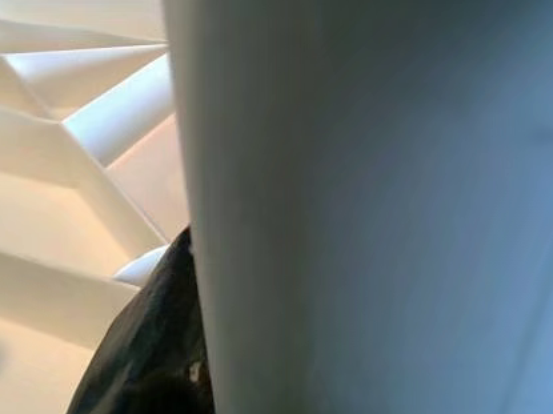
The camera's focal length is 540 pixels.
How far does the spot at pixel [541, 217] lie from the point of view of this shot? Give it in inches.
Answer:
Roughly 1.9 in.
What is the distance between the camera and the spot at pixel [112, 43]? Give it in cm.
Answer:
Roughly 33.6 cm.
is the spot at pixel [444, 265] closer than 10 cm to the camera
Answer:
Yes.
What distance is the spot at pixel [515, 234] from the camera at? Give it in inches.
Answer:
Roughly 1.9 in.
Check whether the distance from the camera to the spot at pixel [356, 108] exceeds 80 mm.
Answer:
No.
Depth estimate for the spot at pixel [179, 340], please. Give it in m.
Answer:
Roughly 0.064 m.
